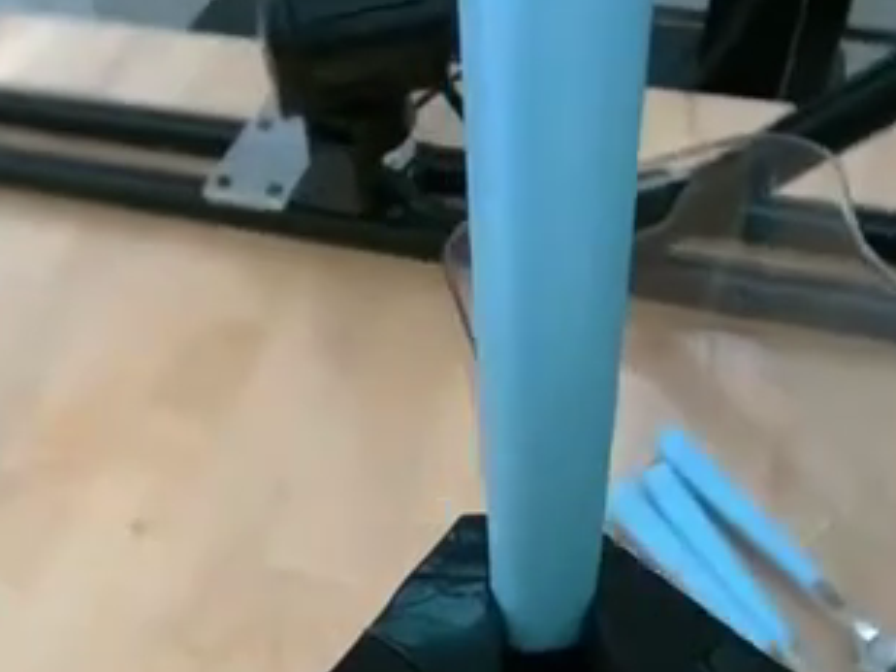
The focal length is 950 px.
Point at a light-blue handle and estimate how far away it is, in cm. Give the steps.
Location: (731, 507)
Edge pixels: (662, 438), (812, 588)
Apparent span = √((812 - 662)² + (588 - 438)²) = 212 px
Actual span ≈ 8.6 cm
Depth = focal length · actual span / apparent span = 950 · 8.6 / 212 = 38.5 cm
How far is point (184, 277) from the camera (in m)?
0.52
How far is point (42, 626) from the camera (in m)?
0.39
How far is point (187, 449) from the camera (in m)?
0.45
